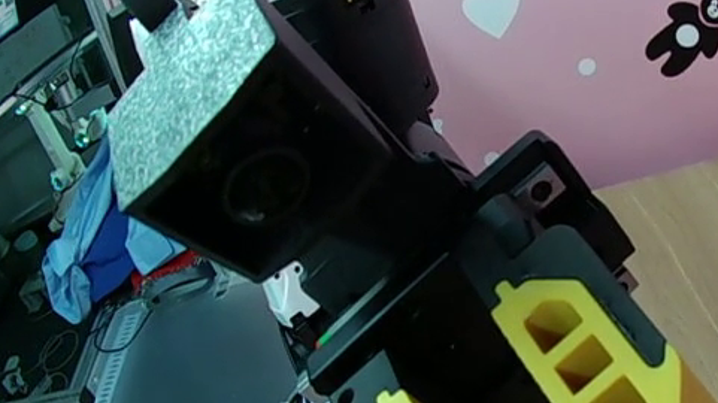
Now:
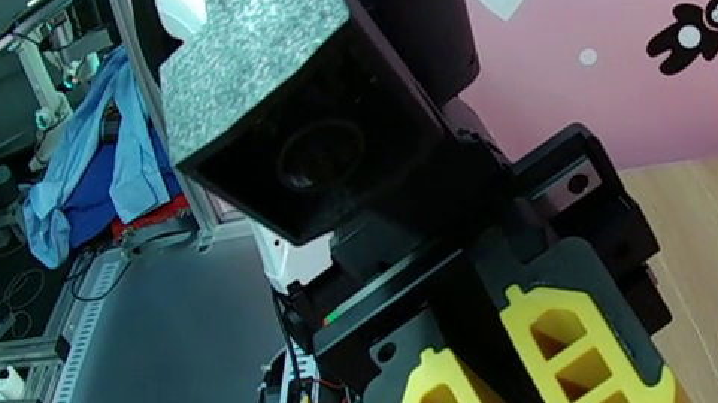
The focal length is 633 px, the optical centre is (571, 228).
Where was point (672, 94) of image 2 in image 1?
[677, 96]
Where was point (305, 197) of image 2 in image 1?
moved
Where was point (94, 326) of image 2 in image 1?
[117, 376]
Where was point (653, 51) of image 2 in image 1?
[652, 54]
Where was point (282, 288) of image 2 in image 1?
[287, 322]
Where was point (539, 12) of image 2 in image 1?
[531, 26]
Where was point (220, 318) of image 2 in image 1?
[238, 360]
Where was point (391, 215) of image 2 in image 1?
moved
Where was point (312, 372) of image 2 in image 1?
out of view
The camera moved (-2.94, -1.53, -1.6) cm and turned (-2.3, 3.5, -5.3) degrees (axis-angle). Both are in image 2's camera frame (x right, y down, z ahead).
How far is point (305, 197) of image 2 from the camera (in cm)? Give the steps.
In image 1: it moved, so can't triangulate
Depth ≈ 11.0 cm
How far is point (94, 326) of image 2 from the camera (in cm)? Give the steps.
In image 1: (117, 376)
Lens distortion: too large to triangulate
Depth ≈ 63.4 cm
